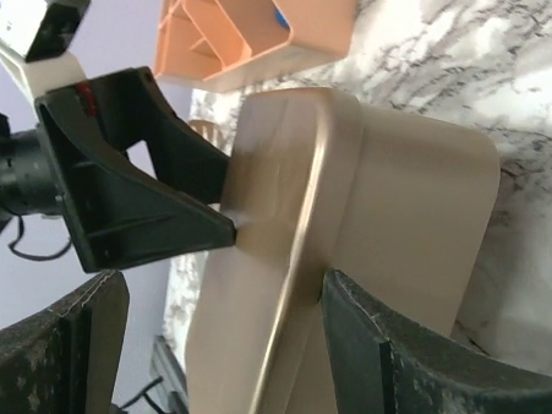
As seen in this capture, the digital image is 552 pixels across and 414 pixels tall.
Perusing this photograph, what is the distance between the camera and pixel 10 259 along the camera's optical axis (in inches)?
28.99

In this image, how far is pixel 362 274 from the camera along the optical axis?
0.516 ft

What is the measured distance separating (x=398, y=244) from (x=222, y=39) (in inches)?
13.83

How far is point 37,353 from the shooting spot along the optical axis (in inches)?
3.18

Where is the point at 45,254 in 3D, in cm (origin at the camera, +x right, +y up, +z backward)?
(-37.6, -7.7, -75.5)

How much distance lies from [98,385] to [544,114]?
0.178m

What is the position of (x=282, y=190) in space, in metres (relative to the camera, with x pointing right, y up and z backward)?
(0.002, 0.006, -0.176)

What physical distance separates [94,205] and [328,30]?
0.186 m

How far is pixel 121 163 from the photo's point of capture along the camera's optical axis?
0.816 feet

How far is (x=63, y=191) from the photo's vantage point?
243 millimetres

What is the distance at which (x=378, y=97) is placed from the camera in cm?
28.7

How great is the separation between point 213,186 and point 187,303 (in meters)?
0.357

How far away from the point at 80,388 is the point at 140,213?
162 millimetres

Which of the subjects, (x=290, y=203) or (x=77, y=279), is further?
(x=77, y=279)

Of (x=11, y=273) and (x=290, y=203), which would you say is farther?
(x=11, y=273)

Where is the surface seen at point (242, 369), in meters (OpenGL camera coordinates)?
(-0.012, -0.060, -0.176)

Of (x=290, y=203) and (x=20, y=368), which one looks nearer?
(x=20, y=368)

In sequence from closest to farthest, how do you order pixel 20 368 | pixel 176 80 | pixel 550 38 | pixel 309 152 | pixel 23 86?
pixel 20 368 → pixel 309 152 → pixel 550 38 → pixel 23 86 → pixel 176 80

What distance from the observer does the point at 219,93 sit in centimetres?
62.7

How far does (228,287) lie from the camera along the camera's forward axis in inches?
9.09

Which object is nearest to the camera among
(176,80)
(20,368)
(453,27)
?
(20,368)

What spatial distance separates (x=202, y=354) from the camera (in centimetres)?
25.0

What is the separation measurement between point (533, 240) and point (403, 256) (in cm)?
5.9
